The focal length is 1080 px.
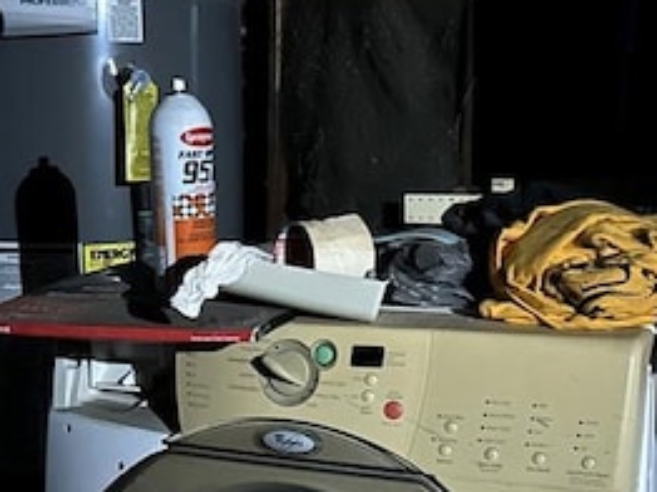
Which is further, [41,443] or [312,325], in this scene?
[41,443]

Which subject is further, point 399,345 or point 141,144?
point 141,144

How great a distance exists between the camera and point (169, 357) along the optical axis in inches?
55.3

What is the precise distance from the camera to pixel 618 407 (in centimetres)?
112

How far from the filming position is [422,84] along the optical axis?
2289 mm

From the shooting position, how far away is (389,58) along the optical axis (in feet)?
7.55

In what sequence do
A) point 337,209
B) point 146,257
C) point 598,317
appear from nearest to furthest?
point 598,317 < point 146,257 < point 337,209

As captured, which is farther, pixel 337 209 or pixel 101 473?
pixel 337 209

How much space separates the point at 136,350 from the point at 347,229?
0.32 m

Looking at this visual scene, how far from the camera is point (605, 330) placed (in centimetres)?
119

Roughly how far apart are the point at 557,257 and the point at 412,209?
26.3 inches

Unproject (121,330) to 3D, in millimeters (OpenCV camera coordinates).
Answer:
(-230, 94, 1217)

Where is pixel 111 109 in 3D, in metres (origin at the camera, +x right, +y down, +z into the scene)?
(-0.37, -0.24, 1.89)

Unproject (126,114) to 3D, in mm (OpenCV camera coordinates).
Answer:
(-327, -214, 1778)

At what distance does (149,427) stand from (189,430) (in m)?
0.07

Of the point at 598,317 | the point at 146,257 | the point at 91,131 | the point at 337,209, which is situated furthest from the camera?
the point at 337,209

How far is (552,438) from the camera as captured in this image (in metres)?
1.14

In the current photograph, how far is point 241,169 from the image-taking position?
2.22 m

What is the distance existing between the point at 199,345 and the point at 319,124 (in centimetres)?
114

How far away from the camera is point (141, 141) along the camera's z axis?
71.2 inches

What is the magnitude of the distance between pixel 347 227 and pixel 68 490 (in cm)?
49

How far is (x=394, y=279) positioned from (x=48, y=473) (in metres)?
0.51

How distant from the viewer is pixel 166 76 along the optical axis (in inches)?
76.5
